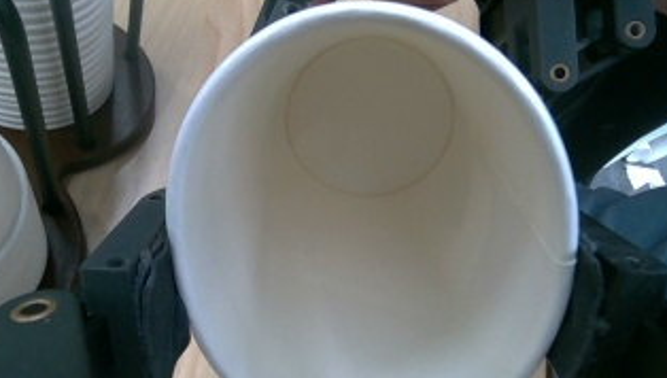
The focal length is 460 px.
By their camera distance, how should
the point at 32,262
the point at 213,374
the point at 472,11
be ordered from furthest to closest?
the point at 472,11 → the point at 213,374 → the point at 32,262

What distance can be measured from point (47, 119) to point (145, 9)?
0.119 meters

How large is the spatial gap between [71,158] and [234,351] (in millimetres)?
177

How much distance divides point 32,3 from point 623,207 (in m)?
0.383

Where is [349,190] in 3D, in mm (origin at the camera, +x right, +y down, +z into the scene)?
(4, 0, 138)

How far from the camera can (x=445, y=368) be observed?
0.085 metres

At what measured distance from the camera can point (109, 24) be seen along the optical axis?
20.9 cm

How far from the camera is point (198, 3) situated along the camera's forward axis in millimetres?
314

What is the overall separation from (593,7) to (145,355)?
14.7 centimetres

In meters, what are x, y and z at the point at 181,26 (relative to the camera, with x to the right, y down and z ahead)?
(-0.099, -0.106, 0.297)

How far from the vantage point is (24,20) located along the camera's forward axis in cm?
16.3

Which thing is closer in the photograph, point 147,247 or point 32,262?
point 147,247

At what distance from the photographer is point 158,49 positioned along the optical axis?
0.281 meters

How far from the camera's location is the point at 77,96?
0.616 feet

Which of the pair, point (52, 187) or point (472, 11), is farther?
point (472, 11)

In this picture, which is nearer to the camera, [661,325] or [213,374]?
[661,325]

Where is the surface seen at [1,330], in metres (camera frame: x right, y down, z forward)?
(-0.044, 0.019, 0.057)

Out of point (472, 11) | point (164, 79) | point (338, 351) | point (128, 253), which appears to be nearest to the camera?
point (128, 253)

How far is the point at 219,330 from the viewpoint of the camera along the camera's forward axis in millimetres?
81

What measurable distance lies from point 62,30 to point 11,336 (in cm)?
13.7

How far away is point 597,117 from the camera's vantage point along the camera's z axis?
42.3cm

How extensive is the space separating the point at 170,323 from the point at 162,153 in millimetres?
185

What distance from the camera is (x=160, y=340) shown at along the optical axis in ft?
0.241
